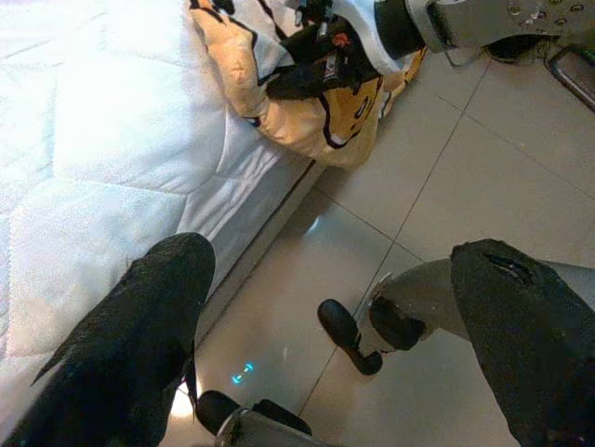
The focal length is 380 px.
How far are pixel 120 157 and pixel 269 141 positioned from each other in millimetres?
139

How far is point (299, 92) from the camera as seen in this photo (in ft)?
0.946

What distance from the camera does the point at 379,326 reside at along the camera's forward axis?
1.723 ft

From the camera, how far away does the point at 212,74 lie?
29.2 cm

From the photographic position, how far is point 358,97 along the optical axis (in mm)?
367

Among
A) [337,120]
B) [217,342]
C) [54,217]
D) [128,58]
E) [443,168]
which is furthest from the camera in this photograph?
[443,168]

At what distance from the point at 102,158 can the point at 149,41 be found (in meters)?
0.098

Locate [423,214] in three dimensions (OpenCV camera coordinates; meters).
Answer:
(0.319, -0.038, 0.967)

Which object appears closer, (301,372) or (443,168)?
(301,372)

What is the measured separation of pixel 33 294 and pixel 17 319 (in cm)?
1.6

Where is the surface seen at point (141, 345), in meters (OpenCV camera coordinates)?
(-0.026, 0.019, 0.062)

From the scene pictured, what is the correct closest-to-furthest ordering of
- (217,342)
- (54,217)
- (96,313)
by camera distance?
(96,313) < (54,217) < (217,342)

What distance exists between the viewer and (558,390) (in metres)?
0.062

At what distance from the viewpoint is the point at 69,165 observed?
0.241m

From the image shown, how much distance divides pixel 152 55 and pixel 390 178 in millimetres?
782

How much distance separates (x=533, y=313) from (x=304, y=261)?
2.596 ft

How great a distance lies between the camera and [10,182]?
22.7 centimetres

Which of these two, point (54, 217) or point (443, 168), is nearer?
point (54, 217)

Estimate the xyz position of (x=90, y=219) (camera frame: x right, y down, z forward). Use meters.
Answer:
(-0.135, -0.007, 0.243)

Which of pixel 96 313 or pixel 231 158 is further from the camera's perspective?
pixel 231 158

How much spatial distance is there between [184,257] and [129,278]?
1.3cm

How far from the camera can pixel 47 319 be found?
231 mm

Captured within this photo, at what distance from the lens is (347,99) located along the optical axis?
356 millimetres
